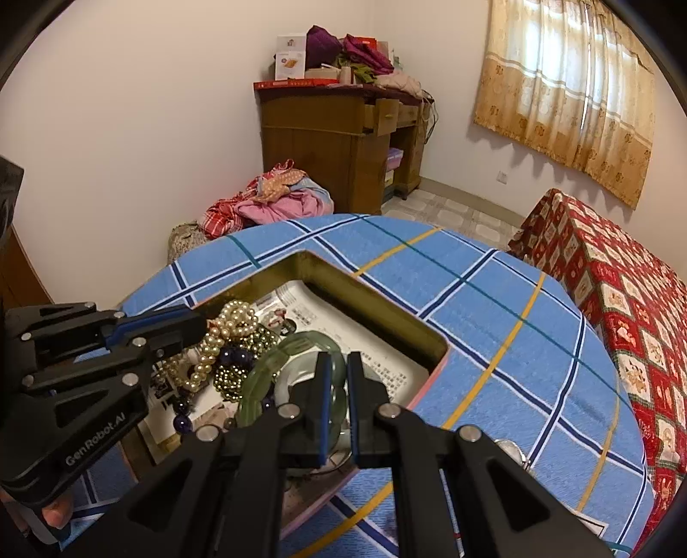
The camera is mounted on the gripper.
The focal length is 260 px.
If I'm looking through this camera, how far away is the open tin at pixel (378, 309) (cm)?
19 cm
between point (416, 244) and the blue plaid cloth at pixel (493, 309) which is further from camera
point (416, 244)
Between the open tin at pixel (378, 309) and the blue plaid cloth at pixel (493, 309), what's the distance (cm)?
13 cm
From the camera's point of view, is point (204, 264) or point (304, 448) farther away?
point (204, 264)
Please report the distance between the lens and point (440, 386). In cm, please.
18 cm
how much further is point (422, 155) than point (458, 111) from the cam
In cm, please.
36 cm
